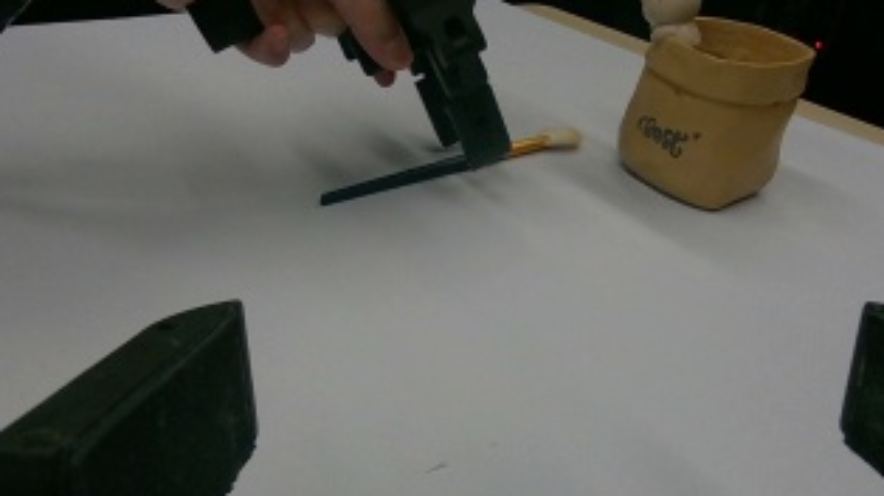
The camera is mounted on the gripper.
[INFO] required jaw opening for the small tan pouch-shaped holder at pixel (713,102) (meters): 0.08
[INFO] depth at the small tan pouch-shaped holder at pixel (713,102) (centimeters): 29
